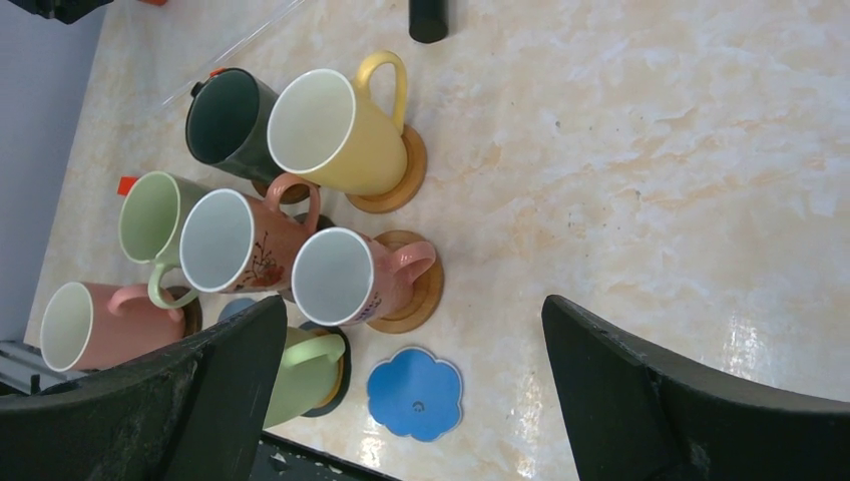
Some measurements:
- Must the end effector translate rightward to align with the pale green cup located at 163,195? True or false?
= false
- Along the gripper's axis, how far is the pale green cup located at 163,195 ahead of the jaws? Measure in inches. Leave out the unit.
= 9.3
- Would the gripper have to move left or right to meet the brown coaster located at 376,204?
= left
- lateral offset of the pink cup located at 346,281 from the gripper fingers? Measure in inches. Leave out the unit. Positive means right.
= -2.3
